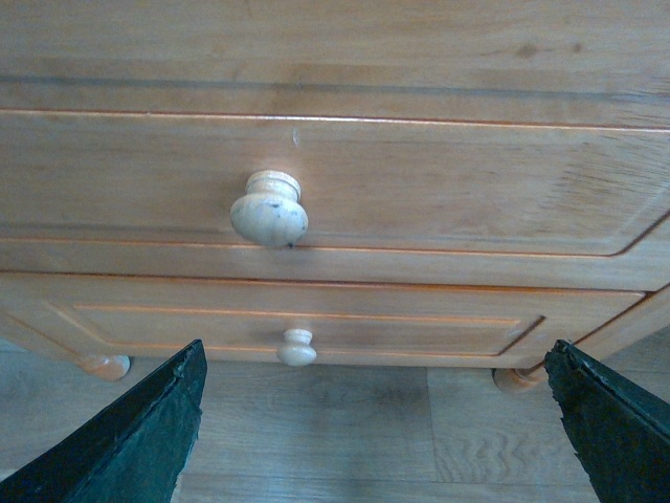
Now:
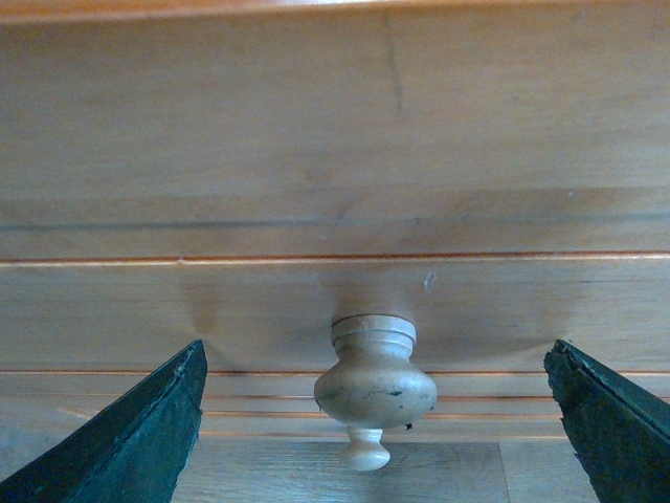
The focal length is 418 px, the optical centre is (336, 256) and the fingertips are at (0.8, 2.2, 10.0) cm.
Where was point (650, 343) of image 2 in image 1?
[457, 210]
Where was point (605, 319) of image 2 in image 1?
[416, 181]
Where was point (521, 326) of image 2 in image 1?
[368, 187]
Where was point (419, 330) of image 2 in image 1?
[302, 187]
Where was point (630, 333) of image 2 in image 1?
[444, 198]
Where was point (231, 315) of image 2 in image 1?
[182, 167]
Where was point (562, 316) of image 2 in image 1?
[389, 177]
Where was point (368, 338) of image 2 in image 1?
[267, 183]
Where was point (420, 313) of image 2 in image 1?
[299, 170]
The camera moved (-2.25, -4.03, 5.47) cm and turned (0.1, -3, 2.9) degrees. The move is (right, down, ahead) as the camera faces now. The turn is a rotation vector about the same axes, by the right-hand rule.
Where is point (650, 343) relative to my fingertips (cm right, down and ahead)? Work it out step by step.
In image 1: (457, 210)
Lens distortion: small
Corrected for the turn = (457, 210) rotated by (-0.1, 3, -2.9) degrees = (479, 203)
Shift in x = 479 - 650 = -171 px
Pixels from centre = 479 - 336 = 143 px
Depth = (focal length * move right - pixels from centre * move ahead) / shift = (418 * (-2.25) - 143 * 5.47) / (-171) = (-940.5 - 782.21) / (-171) = -1722.71 / (-171) = 10.1 cm
Right of the camera = (x - centre x) * depth / focal length = (650 - 336) * 10.1 / 418 = 7.6 cm
Down from the camera = (y - centre y) * depth / focal length = (343 - 256) * 10.1 / 418 = 2.1 cm
From the fingertips = (right, down, depth) - fingertips = (7.6, 2.1, 10.1) - (0.8, 2.2, 10.0) = (6.8, -0.1, 0.1) cm
Would the fingertips close on that exact spot? no
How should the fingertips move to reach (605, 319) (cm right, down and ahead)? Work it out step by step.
In image 1: (416, 181)
Lens distortion: small
Corrected for the turn = (416, 181) rotated by (-0.1, 3, -2.9) degrees = (435, 176)
Shift in x = 435 - 605 = -170 px
Pixels from centre = 435 - 336 = 99 px
Depth = (focal length * move right - pixels from centre * move ahead) / shift = (418 * (-2.25) - 99 * 5.47) / (-170) = (-940.5 - 541.53) / (-170) = -1482.03 / (-170) = 8.7 cm
Right of the camera = (x - centre x) * depth / focal length = (605 - 336) * 8.7 / 418 = 5.6 cm
Down from the camera = (y - centre y) * depth / focal length = (319 - 256) * 8.7 / 418 = 1.3 cm
From the fingertips = (right, down, depth) - fingertips = (5.6, 1.3, 8.7) - (0.8, 2.2, 10.0) = (4.8, -0.9, -1.3) cm
Would the fingertips close on that exact spot? maybe
